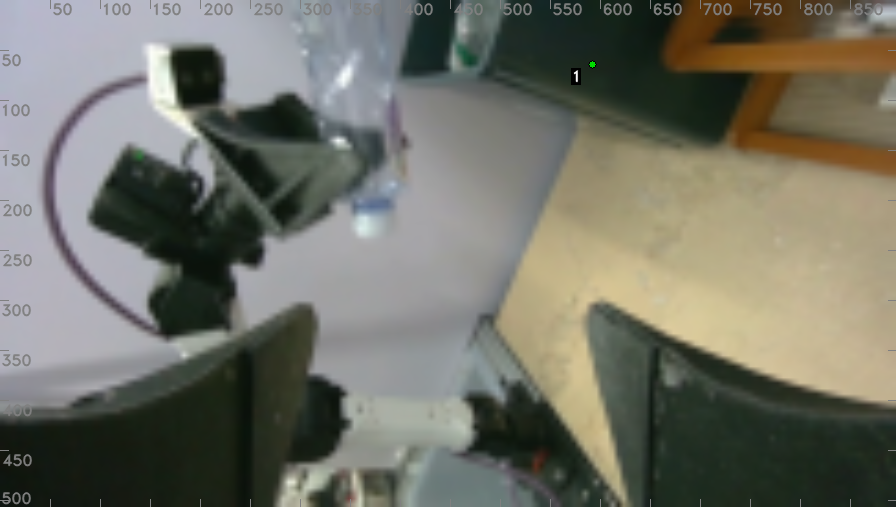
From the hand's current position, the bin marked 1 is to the right.
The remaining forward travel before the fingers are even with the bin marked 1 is 33.4 centimeters.
